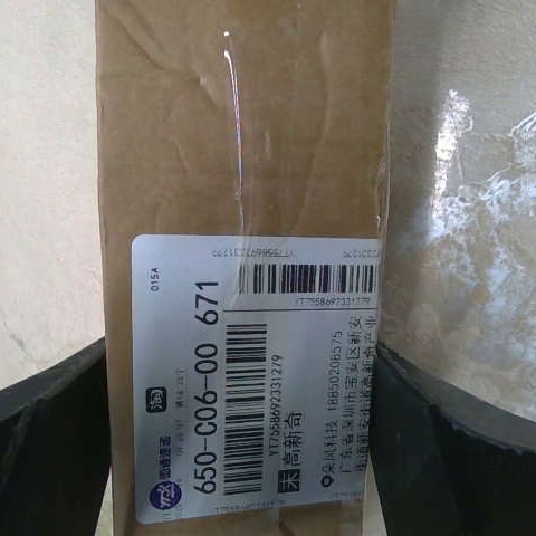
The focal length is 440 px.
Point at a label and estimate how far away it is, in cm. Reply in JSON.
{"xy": [255, 328], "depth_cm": 11.5}
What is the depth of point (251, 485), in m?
0.119
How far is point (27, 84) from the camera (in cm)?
25.2
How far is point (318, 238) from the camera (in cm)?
11.6
